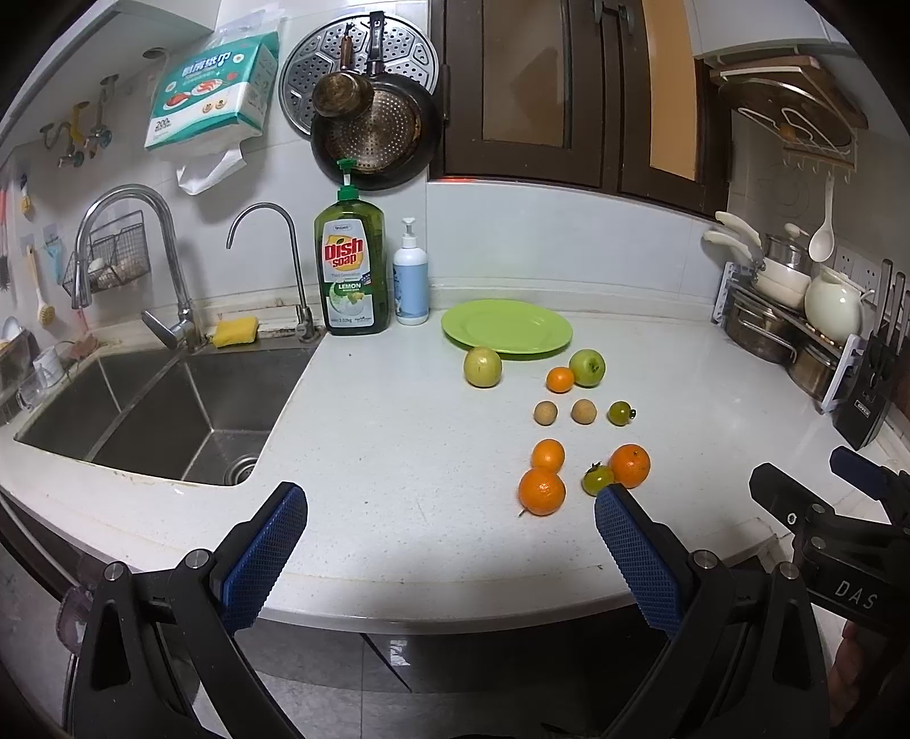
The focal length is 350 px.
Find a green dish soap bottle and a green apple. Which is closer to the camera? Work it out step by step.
Green dish soap bottle: pixel (348, 232), depth ~ 48.1 cm
Green apple: pixel (589, 368), depth ~ 42.9 cm
Comparison: 42.9 < 48.1
Closer: green apple
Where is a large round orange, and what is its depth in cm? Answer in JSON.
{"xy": [541, 491], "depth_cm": 26.6}
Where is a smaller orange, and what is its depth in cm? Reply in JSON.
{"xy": [547, 455], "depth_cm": 31.0}
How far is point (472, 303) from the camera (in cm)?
65.4
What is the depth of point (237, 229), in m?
0.566
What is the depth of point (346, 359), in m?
0.511
